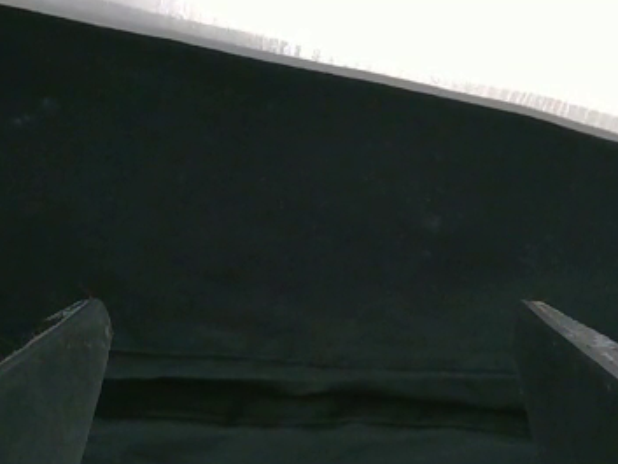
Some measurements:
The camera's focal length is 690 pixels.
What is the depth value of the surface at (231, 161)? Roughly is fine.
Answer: 22 centimetres.
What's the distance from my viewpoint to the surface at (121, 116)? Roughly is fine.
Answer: 20 centimetres.
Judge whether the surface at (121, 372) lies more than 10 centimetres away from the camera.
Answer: Yes.
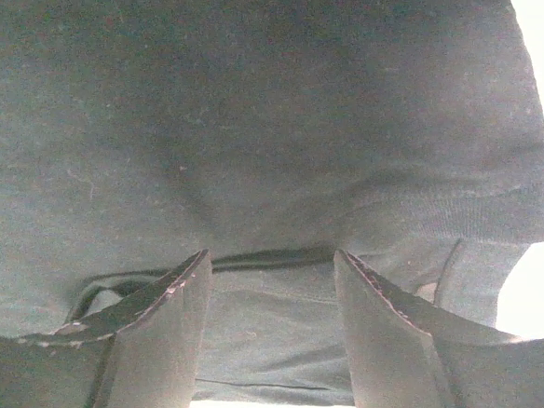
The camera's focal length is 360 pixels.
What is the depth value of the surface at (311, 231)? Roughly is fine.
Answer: 16 centimetres.
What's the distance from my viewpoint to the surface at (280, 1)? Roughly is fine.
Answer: 9 centimetres.
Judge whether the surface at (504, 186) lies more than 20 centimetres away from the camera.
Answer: No.
